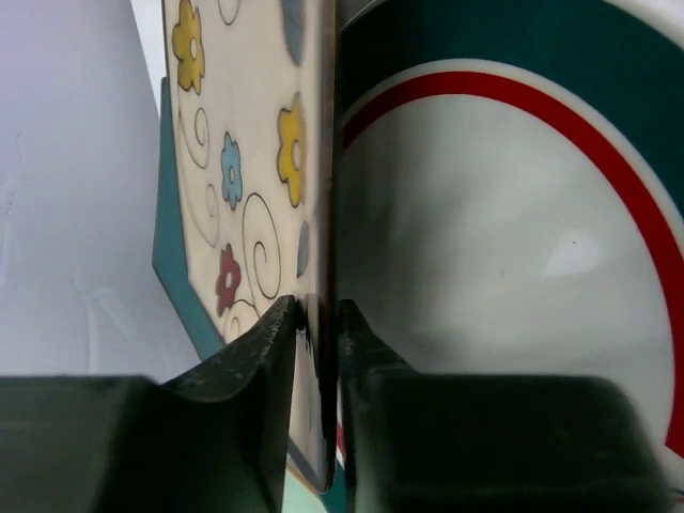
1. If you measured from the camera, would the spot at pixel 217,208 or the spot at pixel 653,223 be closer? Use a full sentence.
Between the spot at pixel 217,208 and the spot at pixel 653,223, the one more in the foreground is the spot at pixel 653,223.
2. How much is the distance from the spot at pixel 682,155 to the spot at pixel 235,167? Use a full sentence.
The estimated distance from the spot at pixel 235,167 to the spot at pixel 682,155 is 0.163 meters.
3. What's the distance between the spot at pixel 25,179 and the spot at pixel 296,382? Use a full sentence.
A straight line from the spot at pixel 25,179 to the spot at pixel 296,382 would be 0.345 meters long.
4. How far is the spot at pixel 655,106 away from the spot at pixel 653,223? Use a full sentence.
A string stretched from the spot at pixel 655,106 to the spot at pixel 653,223 would measure 0.024 meters.
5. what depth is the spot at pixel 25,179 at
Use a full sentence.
From where the picture was taken, the spot at pixel 25,179 is about 0.361 meters away.
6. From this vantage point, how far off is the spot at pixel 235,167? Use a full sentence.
Looking through the camera, the spot at pixel 235,167 is about 0.196 meters away.
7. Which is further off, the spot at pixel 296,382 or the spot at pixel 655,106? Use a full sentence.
Seen from the camera, of the spot at pixel 296,382 and the spot at pixel 655,106 the further one is the spot at pixel 296,382.
